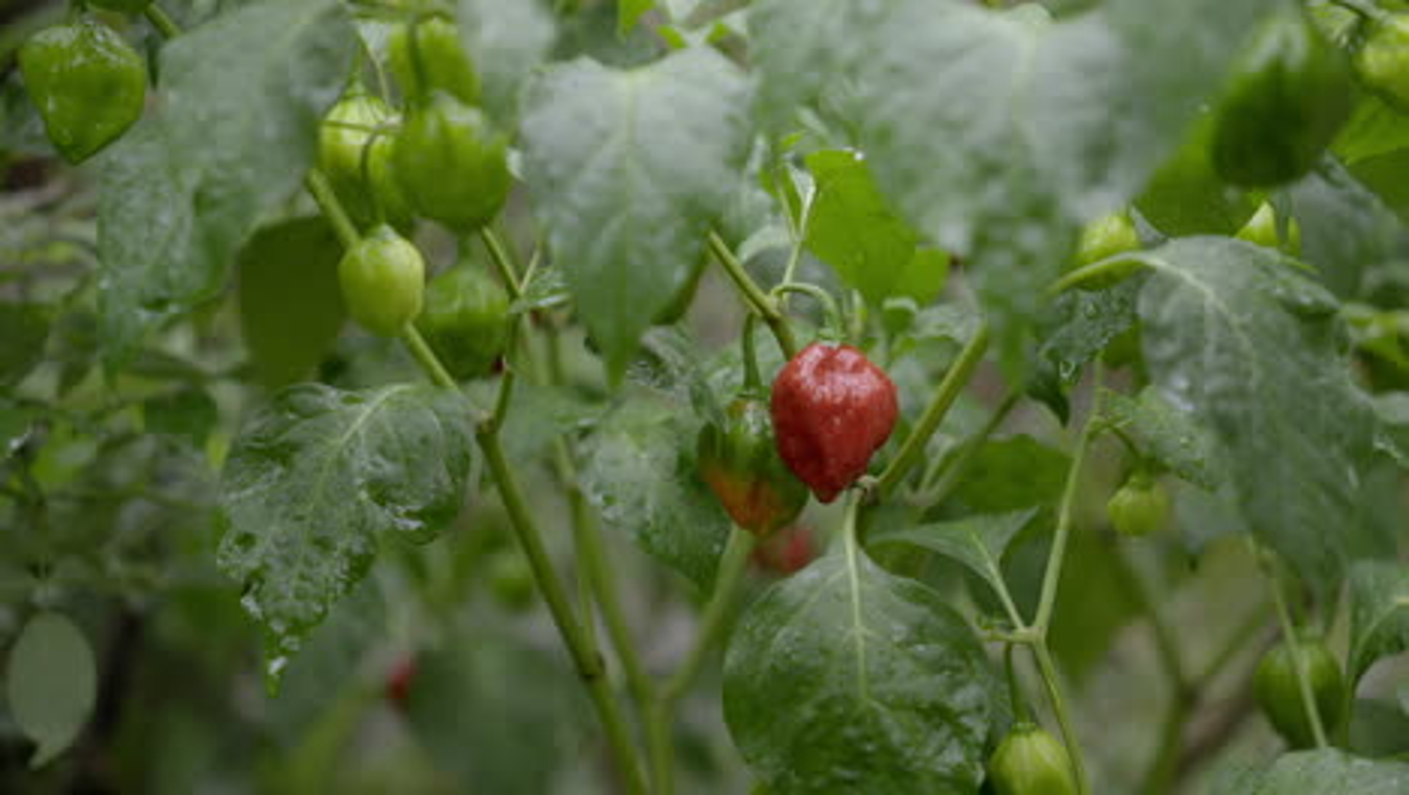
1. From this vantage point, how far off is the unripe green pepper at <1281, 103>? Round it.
~42 centimeters.
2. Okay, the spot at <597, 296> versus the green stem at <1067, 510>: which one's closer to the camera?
The spot at <597, 296>.
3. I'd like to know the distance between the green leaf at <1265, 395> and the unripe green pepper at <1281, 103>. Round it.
~6 centimeters.
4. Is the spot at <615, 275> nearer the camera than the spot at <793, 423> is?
Yes.
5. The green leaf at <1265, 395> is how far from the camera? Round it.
~45 centimeters.
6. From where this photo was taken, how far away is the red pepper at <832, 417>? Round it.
~51 centimeters.
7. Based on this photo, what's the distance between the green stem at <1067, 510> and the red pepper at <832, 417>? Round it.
~10 centimeters.
